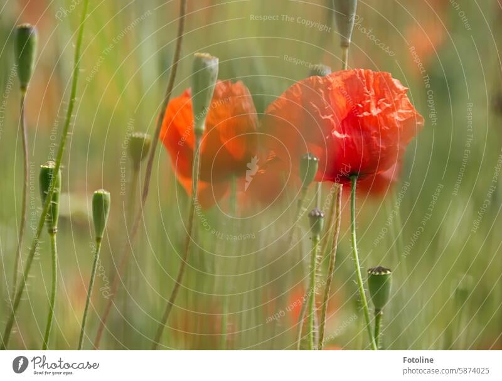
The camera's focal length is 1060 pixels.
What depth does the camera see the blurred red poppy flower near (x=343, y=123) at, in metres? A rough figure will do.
Roughly 0.29m from the viewpoint.
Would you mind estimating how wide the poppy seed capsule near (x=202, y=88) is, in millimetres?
6mm wide.
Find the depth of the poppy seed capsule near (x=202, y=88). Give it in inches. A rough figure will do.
Approximately 11in.
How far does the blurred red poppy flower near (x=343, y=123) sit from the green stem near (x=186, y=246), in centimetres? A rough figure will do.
Best guess: 6cm.
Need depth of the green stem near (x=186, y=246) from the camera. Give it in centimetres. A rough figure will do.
About 31cm.
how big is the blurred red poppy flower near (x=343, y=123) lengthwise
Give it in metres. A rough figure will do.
Roughly 0.04m.
